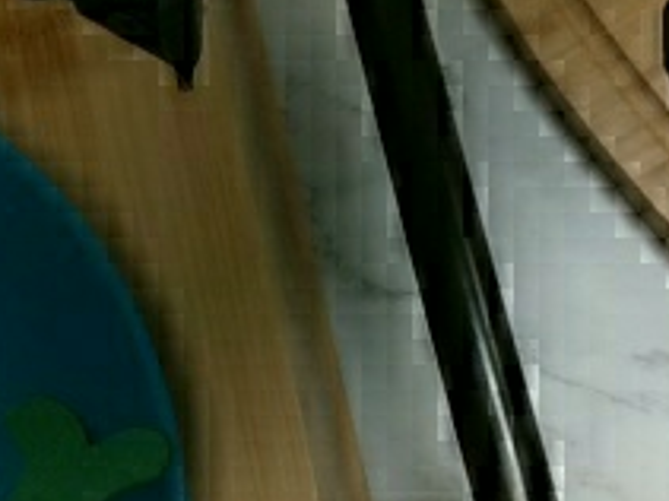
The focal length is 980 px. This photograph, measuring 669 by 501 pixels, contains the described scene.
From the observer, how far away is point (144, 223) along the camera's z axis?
0.243 m

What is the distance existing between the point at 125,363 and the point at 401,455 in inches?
6.57

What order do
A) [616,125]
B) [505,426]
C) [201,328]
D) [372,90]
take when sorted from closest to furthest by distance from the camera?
[201,328] → [505,426] → [372,90] → [616,125]

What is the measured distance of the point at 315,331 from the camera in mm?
331

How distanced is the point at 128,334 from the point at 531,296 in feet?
0.617

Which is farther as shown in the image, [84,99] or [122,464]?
[84,99]

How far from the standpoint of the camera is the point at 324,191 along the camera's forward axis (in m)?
0.379

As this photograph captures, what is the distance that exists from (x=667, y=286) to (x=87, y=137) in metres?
0.214

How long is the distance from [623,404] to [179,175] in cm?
19.1

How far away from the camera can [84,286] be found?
22.3 cm

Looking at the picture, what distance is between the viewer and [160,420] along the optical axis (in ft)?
0.691

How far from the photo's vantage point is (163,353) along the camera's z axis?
0.776 ft

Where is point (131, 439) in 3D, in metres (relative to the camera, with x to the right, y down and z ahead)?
(-0.045, 0.042, 0.213)

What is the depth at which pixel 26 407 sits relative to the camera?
0.755 ft

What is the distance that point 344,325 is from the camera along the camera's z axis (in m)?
0.370

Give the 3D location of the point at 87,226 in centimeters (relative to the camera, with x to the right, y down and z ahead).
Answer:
(-5.7, -0.6, 22.2)

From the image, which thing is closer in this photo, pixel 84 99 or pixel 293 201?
pixel 84 99

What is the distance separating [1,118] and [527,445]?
0.540 ft

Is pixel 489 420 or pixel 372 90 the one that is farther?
pixel 372 90

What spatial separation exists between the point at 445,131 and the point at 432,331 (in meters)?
0.057

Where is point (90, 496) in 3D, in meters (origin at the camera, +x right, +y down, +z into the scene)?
(-0.053, 0.053, 0.207)

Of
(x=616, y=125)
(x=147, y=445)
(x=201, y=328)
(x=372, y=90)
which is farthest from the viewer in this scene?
(x=616, y=125)

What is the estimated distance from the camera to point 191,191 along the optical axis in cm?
24.4
